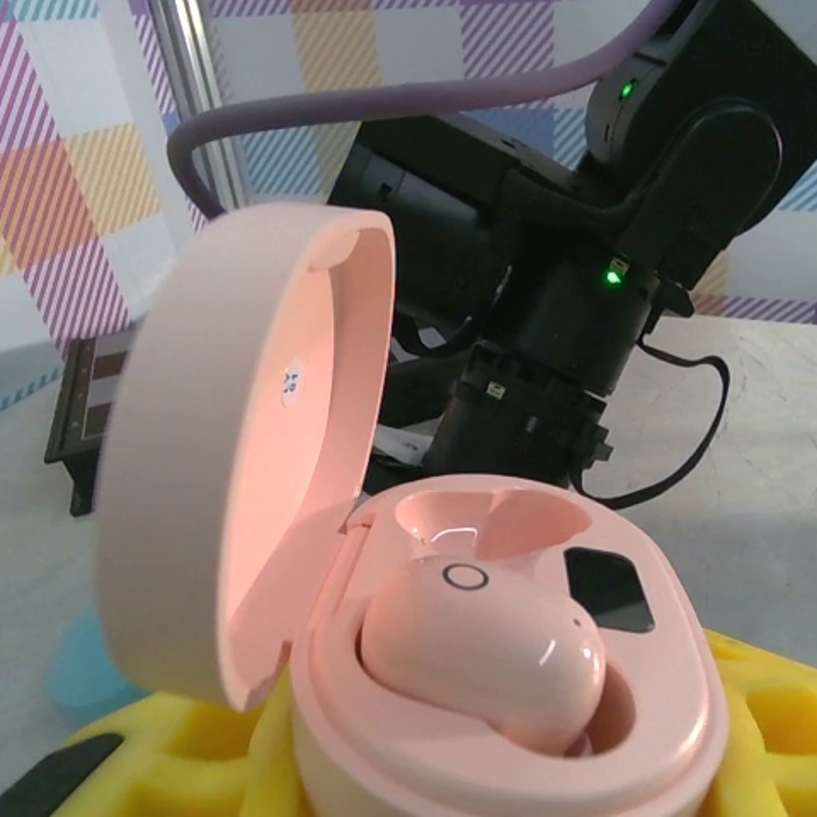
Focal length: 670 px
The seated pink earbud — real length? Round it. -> 0.02 m
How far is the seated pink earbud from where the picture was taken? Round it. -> 0.05 m
